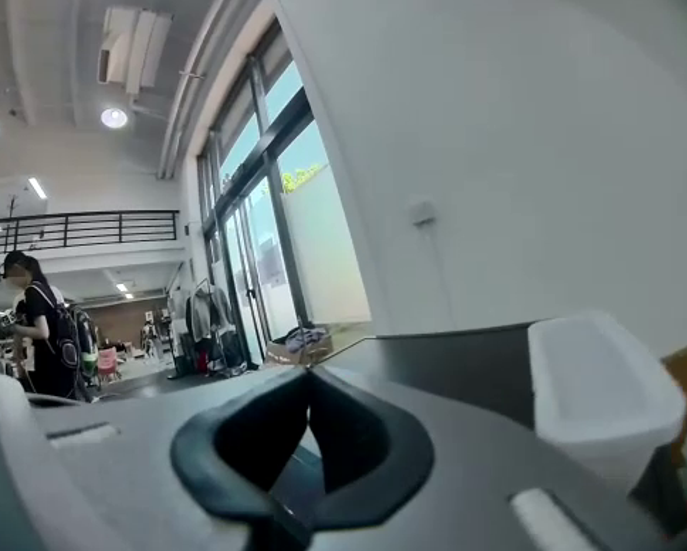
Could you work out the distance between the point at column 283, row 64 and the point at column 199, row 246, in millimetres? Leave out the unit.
3324
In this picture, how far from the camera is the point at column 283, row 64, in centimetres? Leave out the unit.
174.0
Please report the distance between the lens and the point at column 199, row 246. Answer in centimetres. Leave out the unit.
348.4
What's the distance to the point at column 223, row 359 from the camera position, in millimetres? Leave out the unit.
2679
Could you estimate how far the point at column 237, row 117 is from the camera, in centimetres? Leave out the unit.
256.5
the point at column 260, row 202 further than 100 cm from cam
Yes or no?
yes
